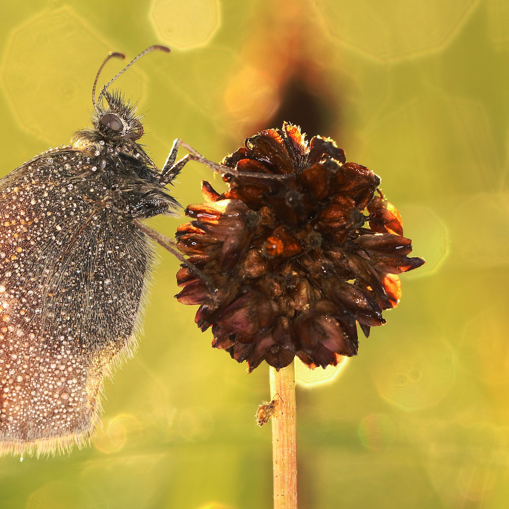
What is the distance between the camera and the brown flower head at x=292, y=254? 1.0 in
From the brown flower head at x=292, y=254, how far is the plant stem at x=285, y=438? 0.4 in
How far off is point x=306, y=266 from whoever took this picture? 1.0 in
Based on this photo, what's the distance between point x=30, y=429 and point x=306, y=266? 1.0 in
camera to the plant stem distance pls 1.1 in
